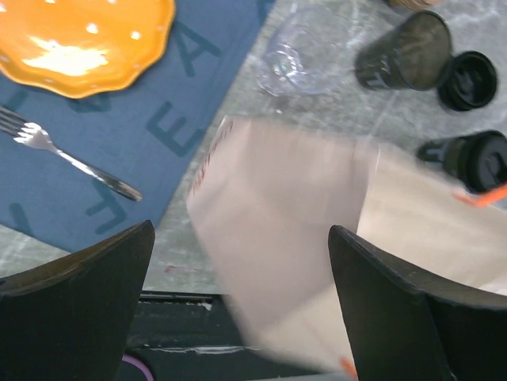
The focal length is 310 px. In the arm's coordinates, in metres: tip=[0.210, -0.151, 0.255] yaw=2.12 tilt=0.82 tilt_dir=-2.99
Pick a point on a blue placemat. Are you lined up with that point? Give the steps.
Blue placemat: at (139, 132)
Where the gripper would land if lowered vertically: (171, 180)
Error right in the image ≈ -0.033 m
Error up in the image ≈ 0.055 m
Image right, in the arm's axes = (cos(yaw), sin(yaw)) = (cos(2.12), sin(2.12)) = (-0.522, 0.853)
Image up, in the arm's axes = (-sin(yaw), cos(yaw)) = (-0.853, -0.522)
Move = error right × image right + error up × image up = -0.033 × (-0.522, 0.853) + 0.055 × (-0.853, -0.522) = (-0.030, -0.057) m
New position = tip + move = (0.210, -0.151) + (-0.030, -0.057) = (0.180, -0.208) m
Distance to move = √((-0.030)² + (-0.057)²) = 0.064 m
Lined up (within 0.02 m)? 0.064 ≥ 0.02, so no
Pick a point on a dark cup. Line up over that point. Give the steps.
Dark cup: at (409, 59)
Where the gripper would land if lowered vertically: (171, 180)
Error right in the image ≈ 0.313 m
Error up in the image ≈ 0.161 m
Image right, in the arm's axes = (cos(yaw), sin(yaw)) = (cos(2.12), sin(2.12)) = (-0.522, 0.853)
Image up, in the arm's axes = (-sin(yaw), cos(yaw)) = (-0.853, -0.522)
Move = error right × image right + error up × image up = 0.313 × (-0.522, 0.853) + 0.161 × (-0.853, -0.522) = (-0.301, 0.183) m
New position = tip + move = (0.210, -0.151) + (-0.301, 0.183) = (-0.091, 0.032) m
Distance to move = √((-0.301)² + 0.183²) = 0.352 m
Already lined up (within 0.02 m)? 0.352 ≥ 0.02, so no
